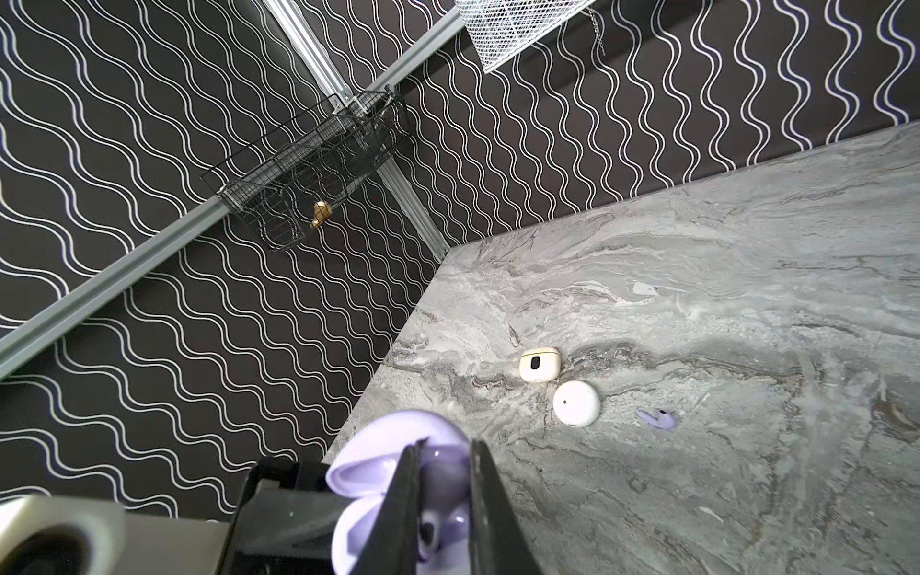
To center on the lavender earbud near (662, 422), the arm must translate right.
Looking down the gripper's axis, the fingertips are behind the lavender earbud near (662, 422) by 14.8 cm.
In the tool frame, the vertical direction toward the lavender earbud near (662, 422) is down.
